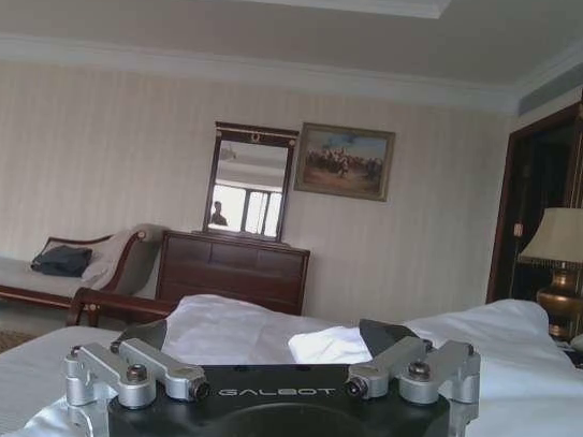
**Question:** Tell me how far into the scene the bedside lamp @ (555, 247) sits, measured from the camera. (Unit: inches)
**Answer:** Roughly 88.6 inches.

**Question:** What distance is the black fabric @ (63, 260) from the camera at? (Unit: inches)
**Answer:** Roughly 131.5 inches.

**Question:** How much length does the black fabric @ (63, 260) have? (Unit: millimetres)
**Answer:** Roughly 432 millimetres.

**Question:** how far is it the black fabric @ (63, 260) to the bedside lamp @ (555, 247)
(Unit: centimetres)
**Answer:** Roughly 327.7 centimetres.

